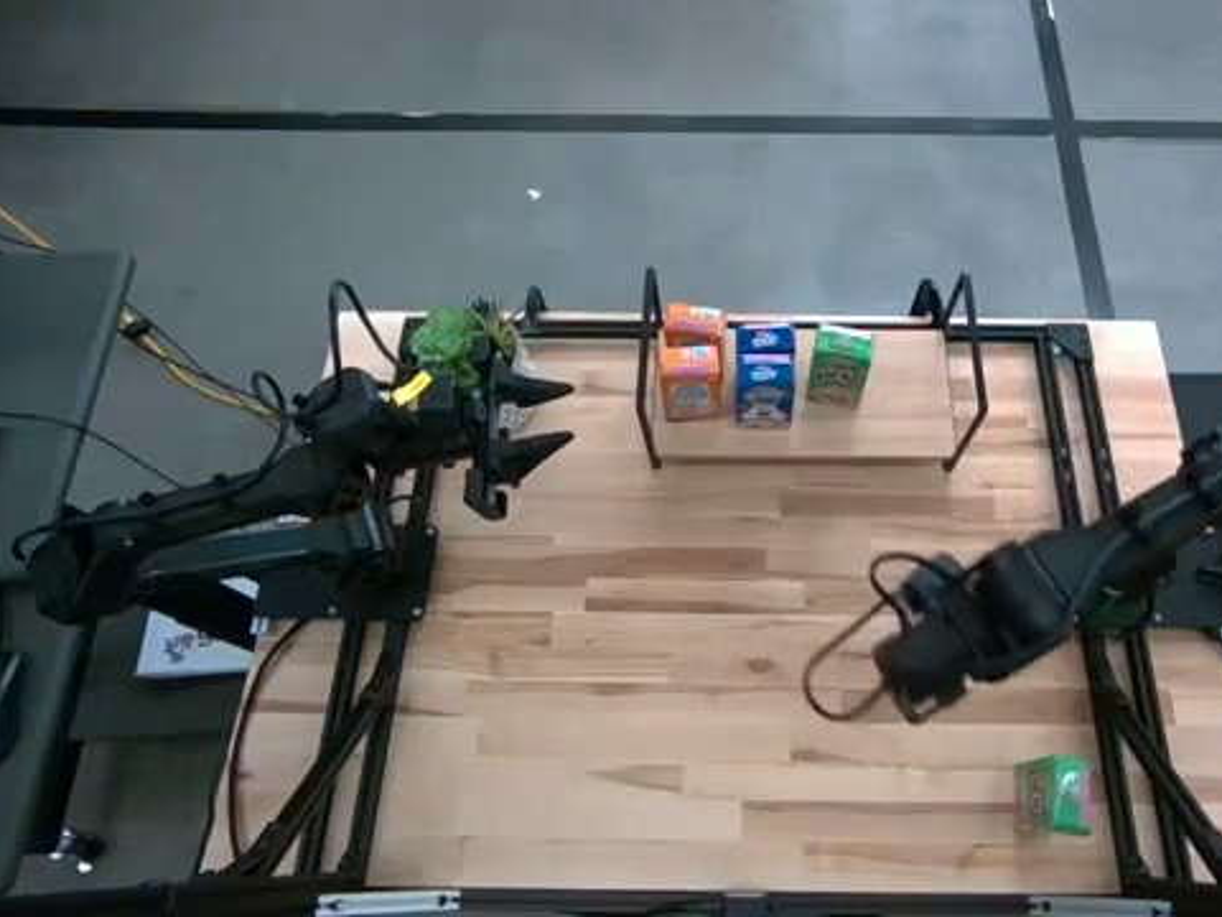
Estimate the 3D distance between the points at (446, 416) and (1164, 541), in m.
0.591
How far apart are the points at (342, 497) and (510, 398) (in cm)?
18.5
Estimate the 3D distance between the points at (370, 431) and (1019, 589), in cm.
56.3
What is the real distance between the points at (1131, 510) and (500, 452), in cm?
53.3
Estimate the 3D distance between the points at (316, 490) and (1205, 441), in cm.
79.2
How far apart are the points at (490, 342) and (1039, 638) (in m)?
0.562
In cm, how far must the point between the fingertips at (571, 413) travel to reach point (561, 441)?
3.1
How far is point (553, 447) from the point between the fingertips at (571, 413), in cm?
3.7
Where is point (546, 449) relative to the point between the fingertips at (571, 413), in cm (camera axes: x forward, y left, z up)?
-1.2, 2.2, -3.4
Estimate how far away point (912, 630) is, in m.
0.632
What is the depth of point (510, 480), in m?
0.772
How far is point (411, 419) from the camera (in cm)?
78.3
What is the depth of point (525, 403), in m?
0.819
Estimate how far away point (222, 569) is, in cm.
83.2
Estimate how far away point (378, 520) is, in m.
0.934
